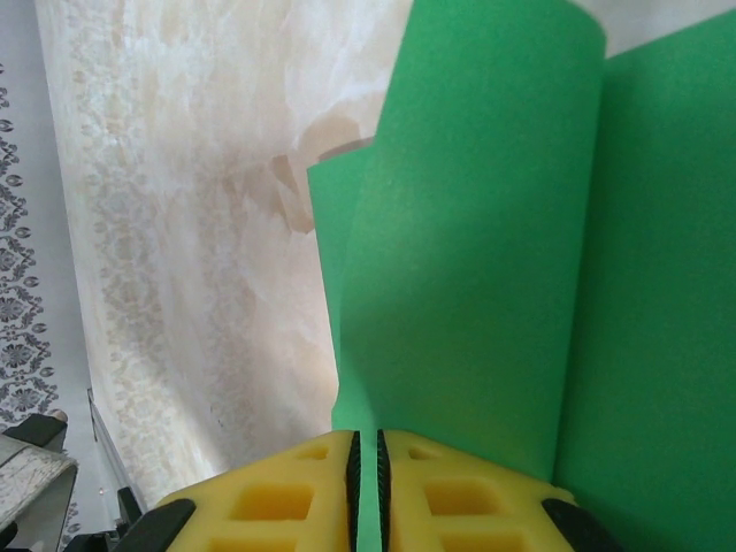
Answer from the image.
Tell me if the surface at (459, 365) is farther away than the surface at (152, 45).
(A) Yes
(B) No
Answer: B
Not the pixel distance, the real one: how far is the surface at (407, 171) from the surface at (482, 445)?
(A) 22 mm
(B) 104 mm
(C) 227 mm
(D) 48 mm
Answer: D
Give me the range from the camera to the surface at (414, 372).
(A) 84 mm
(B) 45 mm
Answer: A
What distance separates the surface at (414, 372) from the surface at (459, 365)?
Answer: 10 mm
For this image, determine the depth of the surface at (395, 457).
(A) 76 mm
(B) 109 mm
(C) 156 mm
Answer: A
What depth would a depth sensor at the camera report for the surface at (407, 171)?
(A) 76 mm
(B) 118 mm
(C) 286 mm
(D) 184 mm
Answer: A
